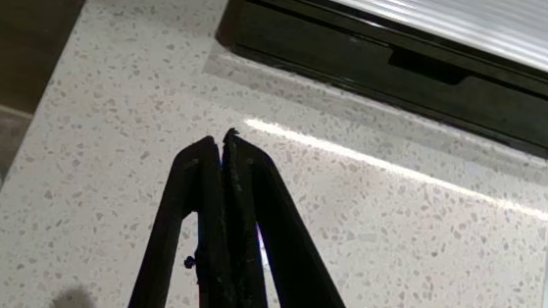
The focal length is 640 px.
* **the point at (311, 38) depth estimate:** 0.379m
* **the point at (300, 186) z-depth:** 0.384m
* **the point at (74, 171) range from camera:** 0.358m
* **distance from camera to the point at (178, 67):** 0.400m
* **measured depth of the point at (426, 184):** 0.403m
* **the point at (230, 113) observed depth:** 0.394m
